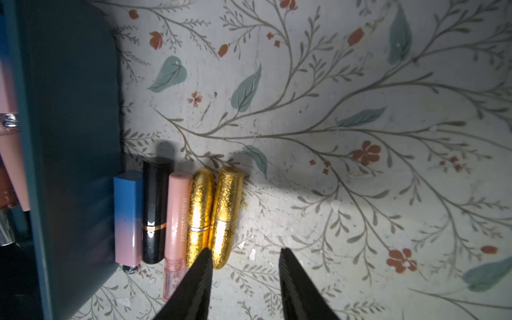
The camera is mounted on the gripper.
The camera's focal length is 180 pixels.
Input: After a 0.65 in push forward along its pointing axis, is the end effector still shy of the gold lipstick near (x=228, y=196)?
Output: Yes.
Input: Depth to the pink gloss near (x=180, y=179), please. Report lengths in inches.
Output: 5.2
Input: Does the robot need to move its hand up or down, as its camera sees things, to point at the pink gloss near (x=180, y=179)?
Output: up
Input: How far sideways must you move the gripper to be aligned with the pink gloss near (x=180, y=179) in inches? Positive means right.
Output: -2.0
Input: In the wrist camera, up or down from the end effector centerline, how far is the gold lipstick near (x=228, y=196) in inches? Positive means up.
Output: 0.3
Input: Does the end effector have to travel left to line up with the gold lipstick near (x=228, y=196)?
Output: Yes.
